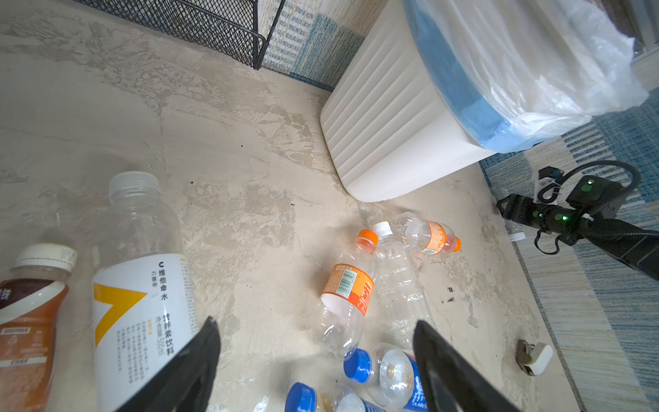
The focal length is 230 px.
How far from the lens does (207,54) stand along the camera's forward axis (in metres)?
0.361

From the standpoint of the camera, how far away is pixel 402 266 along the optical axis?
32.7cm

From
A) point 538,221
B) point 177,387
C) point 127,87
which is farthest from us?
point 538,221

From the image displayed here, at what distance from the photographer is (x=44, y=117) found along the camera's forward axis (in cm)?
23.3

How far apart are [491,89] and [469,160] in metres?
0.107

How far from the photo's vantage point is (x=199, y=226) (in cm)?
26.8

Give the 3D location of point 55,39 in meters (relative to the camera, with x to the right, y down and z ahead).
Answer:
(-0.298, -0.170, 0.262)

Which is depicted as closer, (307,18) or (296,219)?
(296,219)

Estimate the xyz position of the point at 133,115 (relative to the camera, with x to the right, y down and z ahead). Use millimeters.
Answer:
(-219, -93, 275)

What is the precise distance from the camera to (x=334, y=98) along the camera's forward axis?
0.376m

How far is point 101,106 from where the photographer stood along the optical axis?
26.2 cm

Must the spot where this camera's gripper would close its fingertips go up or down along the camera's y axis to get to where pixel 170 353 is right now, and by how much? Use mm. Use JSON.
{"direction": "down", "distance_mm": 52}

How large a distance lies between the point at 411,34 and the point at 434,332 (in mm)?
268

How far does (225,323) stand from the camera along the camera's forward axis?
0.810 feet

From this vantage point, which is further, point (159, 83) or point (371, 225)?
point (371, 225)

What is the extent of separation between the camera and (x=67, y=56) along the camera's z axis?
262mm

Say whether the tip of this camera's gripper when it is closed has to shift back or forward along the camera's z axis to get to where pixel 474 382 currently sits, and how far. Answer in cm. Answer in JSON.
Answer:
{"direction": "back", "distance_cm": 3.1}

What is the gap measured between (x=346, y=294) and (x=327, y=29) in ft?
1.316

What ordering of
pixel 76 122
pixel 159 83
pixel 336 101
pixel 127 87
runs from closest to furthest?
pixel 76 122 → pixel 127 87 → pixel 159 83 → pixel 336 101

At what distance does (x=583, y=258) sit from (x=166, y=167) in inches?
36.12

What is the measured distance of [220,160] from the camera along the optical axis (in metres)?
0.309

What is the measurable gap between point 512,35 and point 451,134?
0.268ft

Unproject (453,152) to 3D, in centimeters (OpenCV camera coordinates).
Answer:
(15.2, -4.8, 25.4)

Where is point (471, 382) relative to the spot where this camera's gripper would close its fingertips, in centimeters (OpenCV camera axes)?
(4.3, -0.4, -3.1)

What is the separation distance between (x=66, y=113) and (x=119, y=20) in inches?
6.07

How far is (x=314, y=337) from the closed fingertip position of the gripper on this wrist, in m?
0.224

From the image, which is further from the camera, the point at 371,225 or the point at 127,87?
the point at 371,225
